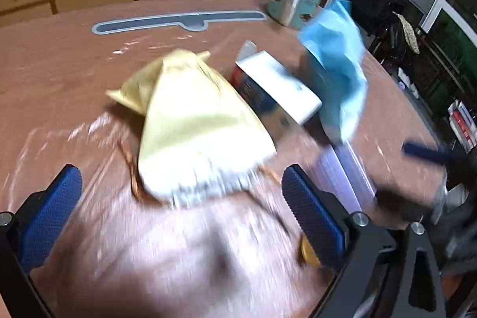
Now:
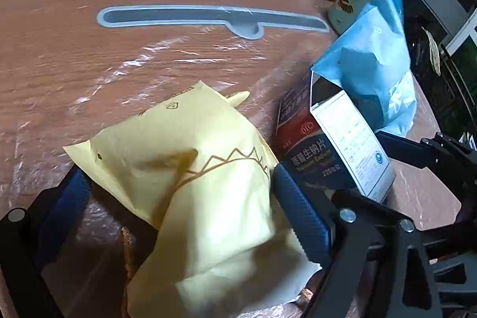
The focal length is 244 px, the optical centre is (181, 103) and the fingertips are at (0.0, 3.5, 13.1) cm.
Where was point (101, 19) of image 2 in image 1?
[94, 30]
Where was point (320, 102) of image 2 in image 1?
[245, 58]
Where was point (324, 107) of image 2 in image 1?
[247, 61]
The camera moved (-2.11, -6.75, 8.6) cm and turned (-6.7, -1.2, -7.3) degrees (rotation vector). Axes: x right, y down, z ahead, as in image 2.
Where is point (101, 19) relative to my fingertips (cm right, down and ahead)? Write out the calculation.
Same point in image 1: (94, 30)
Lens distortion: too large to triangulate
Depth ~ 19.1 cm
Right of the camera ~ -6.8 cm
Down from the camera ~ -7.2 cm
Offset = (right, down, depth) - fingertips = (-6.8, -7.2, 19.1) - (0.0, 3.5, 13.1) = (-6.8, -10.7, 6.0) cm
Between the fingers? no
